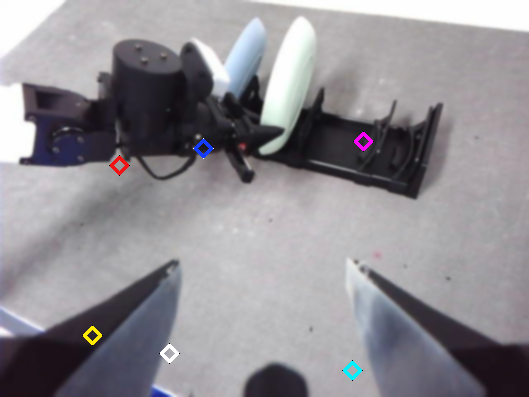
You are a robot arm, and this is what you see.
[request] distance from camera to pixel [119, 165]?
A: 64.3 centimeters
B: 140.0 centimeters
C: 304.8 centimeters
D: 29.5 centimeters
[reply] A: 64.3 centimeters
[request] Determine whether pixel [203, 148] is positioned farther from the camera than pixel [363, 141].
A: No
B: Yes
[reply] A: No
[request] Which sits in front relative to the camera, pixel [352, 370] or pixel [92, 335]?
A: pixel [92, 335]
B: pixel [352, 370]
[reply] A: pixel [92, 335]
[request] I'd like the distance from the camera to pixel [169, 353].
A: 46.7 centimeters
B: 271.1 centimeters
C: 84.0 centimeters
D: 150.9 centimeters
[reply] A: 46.7 centimeters
